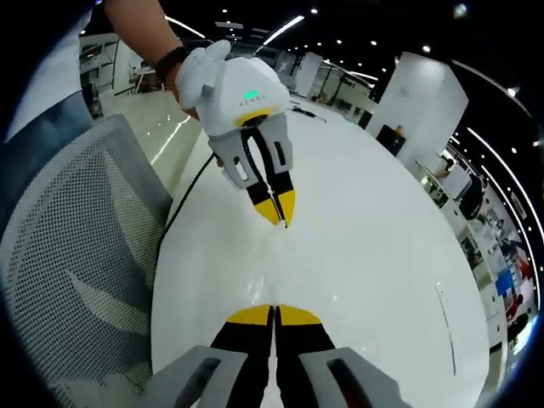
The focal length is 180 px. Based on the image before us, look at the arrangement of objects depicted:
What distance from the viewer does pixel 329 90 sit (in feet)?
13.86

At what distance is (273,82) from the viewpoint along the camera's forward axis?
0.313ft

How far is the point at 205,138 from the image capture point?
407mm

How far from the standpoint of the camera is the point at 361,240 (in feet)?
1.05

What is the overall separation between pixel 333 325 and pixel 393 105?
2.74m

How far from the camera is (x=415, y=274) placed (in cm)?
30.4

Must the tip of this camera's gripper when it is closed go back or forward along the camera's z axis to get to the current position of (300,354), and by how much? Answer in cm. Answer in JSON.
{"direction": "back", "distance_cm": 7.2}

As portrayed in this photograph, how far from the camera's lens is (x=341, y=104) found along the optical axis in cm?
429.0

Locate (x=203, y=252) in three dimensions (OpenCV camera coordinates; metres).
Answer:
(-0.090, 0.046, 0.217)

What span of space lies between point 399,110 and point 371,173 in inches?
82.59

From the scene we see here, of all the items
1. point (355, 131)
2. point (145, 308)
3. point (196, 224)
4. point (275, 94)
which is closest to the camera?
point (275, 94)

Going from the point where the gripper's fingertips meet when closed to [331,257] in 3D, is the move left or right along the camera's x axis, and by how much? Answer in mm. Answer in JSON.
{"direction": "right", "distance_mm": 82}

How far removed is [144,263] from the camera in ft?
0.60

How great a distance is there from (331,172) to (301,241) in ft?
0.90

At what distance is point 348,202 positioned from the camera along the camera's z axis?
39.3cm

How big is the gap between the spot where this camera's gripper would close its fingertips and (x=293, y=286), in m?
0.10

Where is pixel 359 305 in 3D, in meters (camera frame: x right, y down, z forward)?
(0.131, 0.134, 0.225)

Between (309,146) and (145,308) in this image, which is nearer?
(145,308)

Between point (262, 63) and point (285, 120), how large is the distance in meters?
0.07

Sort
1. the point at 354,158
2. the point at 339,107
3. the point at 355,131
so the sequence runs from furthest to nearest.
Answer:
the point at 339,107 > the point at 355,131 > the point at 354,158

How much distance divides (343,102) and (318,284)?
223.08 inches

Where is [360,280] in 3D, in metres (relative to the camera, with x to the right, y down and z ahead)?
(0.144, 0.104, 0.257)

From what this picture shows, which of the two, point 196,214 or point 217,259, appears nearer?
point 217,259

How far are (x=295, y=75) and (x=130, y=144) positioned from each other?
5.46 meters

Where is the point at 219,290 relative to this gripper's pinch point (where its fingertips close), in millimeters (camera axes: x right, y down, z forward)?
(-73, 30, 64)

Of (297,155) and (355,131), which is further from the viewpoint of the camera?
(355,131)

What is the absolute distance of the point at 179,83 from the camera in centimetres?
8.3
